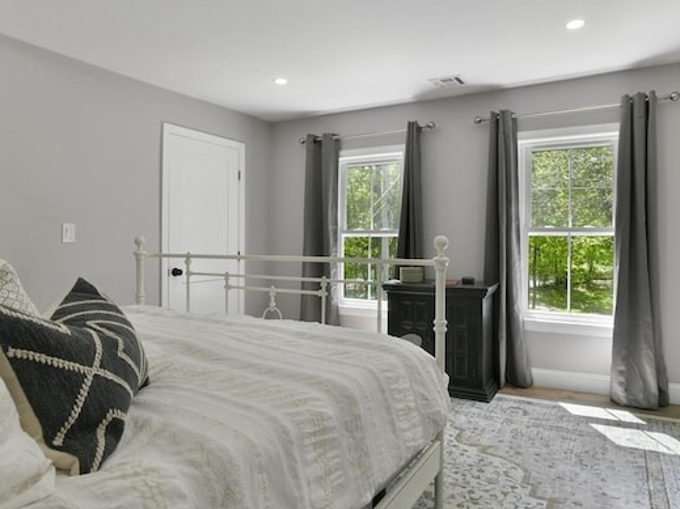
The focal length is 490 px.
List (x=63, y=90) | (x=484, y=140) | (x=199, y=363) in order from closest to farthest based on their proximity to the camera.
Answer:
(x=199, y=363) → (x=63, y=90) → (x=484, y=140)

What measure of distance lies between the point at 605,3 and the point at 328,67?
1.77 m

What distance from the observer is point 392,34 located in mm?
2882

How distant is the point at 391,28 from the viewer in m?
2.80

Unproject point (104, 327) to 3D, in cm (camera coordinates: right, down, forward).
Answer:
(-55, 17, 117)

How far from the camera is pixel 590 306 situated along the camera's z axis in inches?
143

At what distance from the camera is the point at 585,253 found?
3.64 metres

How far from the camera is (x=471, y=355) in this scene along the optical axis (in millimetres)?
3504

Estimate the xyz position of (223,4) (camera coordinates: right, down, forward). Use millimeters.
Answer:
(-608, -1311, 2583)

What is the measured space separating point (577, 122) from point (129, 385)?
11.8ft

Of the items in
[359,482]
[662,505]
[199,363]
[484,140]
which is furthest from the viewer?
[484,140]

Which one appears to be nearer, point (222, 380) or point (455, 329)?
point (222, 380)

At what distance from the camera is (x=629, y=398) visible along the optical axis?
3226 mm

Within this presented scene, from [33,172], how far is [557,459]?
350cm

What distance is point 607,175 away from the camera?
3542 millimetres

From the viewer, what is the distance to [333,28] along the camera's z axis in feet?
9.25

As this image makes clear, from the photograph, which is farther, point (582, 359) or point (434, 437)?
point (582, 359)

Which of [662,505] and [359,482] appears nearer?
[359,482]

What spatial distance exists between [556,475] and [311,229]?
9.69 ft

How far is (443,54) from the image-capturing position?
316 centimetres

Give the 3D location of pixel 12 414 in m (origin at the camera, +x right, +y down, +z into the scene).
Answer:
(-0.51, 0.25, 0.79)

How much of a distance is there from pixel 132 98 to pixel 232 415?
333 cm

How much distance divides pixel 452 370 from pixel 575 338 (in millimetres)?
990
